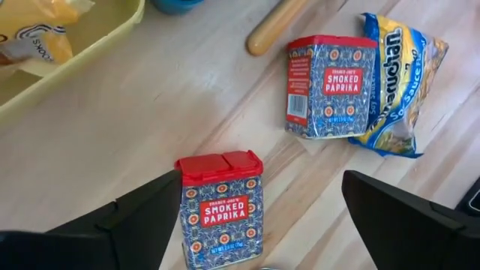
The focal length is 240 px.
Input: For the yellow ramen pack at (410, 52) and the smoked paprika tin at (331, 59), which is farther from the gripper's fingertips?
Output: The yellow ramen pack
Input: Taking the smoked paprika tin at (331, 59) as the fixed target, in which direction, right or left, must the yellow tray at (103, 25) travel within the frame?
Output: Right
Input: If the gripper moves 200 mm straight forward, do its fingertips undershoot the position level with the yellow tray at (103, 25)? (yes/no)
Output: No
